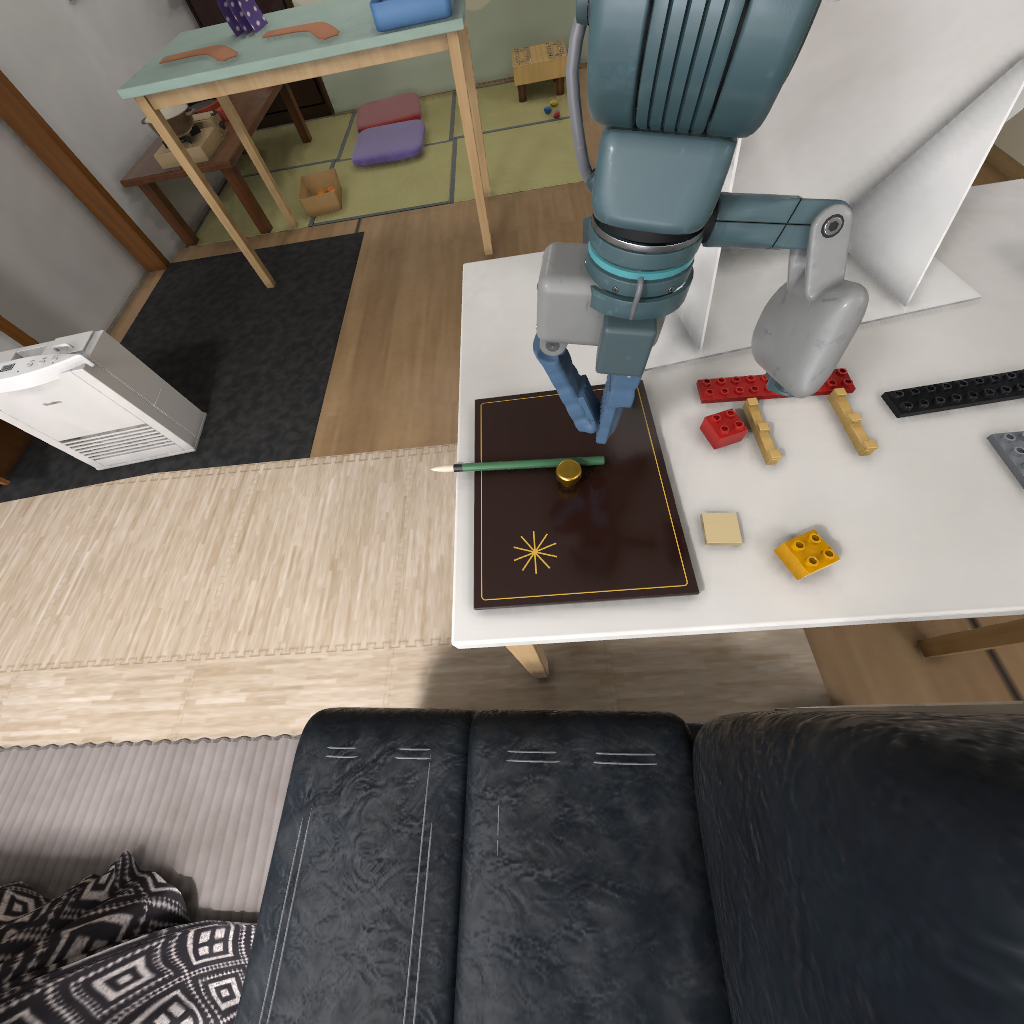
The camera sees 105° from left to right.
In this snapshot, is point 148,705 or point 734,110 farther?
point 148,705

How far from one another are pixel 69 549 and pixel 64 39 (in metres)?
2.484

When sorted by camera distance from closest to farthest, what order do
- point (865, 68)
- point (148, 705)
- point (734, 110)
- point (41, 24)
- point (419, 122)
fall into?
point (734, 110), point (865, 68), point (148, 705), point (41, 24), point (419, 122)

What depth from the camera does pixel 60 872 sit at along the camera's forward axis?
3.128 feet

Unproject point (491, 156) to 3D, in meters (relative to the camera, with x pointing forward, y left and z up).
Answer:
(2.410, 0.127, 2.199)

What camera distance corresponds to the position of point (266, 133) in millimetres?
3055

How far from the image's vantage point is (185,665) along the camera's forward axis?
3.802 ft

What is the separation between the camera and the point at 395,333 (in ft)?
5.748

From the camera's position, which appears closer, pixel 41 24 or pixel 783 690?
pixel 783 690

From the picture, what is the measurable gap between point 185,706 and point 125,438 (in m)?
1.038

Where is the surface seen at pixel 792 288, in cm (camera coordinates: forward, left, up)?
(23.2, -16.7, 13.3)

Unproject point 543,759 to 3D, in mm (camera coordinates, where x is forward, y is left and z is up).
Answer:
(604, -49, -384)

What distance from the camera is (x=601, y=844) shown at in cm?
54.5

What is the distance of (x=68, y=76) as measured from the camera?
6.096ft

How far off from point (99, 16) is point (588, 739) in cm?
396.9

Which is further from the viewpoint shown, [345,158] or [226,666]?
[345,158]

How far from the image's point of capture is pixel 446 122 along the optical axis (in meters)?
2.728

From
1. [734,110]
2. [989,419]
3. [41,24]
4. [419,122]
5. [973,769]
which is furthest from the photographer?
[419,122]

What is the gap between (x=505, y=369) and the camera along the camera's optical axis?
514 millimetres

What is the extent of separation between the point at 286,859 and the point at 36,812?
1053 millimetres

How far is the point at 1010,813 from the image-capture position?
195mm

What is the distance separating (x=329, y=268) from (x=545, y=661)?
88.86 inches

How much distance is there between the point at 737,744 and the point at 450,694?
2.503ft
